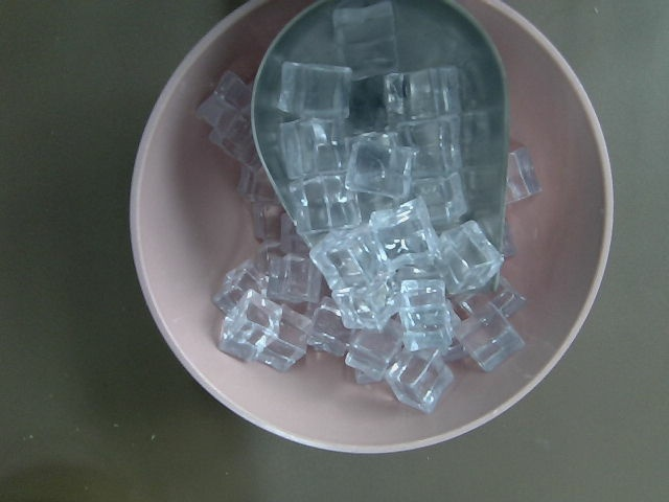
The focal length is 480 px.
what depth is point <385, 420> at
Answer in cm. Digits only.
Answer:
23.2
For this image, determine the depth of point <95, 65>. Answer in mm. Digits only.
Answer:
273
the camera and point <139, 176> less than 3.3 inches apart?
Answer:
no
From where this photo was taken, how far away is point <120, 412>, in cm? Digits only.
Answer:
30.2
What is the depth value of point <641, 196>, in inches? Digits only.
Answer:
12.2
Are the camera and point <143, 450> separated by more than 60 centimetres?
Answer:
no
